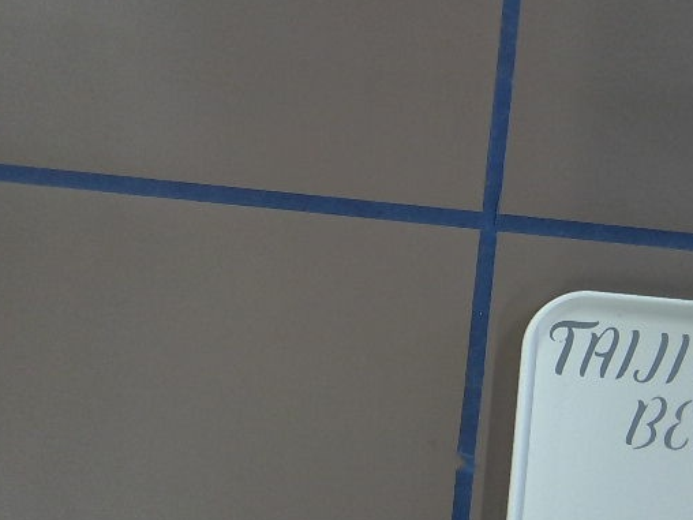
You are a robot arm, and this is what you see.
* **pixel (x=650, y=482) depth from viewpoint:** 35 cm
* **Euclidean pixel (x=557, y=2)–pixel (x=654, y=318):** 19 cm
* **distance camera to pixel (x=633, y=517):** 35 cm
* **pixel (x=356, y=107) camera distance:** 36 cm
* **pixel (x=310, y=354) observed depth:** 36 cm
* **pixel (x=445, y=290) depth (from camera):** 36 cm
